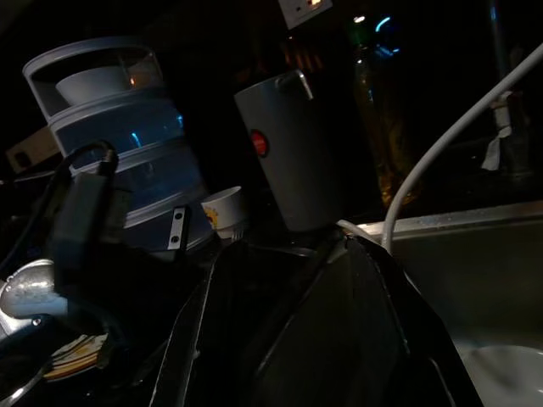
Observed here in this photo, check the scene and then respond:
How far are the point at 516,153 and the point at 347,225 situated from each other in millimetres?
229

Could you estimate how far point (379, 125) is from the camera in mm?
467

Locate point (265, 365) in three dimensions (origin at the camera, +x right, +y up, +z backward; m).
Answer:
(-0.006, -0.159, -0.320)

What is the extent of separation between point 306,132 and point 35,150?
0.822 metres

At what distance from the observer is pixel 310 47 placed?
21.71 inches

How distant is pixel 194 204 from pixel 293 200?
22.0 cm

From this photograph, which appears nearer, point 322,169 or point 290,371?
point 290,371

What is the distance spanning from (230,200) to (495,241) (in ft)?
1.339

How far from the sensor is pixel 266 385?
31.2 centimetres

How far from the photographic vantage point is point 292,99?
469mm

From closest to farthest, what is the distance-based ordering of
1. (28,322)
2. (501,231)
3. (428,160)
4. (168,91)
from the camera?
(28,322) < (428,160) < (501,231) < (168,91)

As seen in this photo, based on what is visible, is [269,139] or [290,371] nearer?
[290,371]

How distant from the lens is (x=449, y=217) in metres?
0.447

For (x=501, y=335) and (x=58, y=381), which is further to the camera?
(x=501, y=335)

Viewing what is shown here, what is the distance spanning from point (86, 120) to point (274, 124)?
340mm

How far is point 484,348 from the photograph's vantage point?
1.391 ft

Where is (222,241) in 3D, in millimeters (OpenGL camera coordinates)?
(-92, -84, -640)

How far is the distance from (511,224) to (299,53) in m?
0.393

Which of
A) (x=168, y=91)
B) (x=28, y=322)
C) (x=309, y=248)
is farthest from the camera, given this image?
(x=168, y=91)

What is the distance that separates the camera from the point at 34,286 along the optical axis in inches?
10.85

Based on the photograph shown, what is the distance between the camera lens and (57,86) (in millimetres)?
587

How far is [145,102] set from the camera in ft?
1.983

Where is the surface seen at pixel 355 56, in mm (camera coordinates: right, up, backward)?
(115, 193, -470)
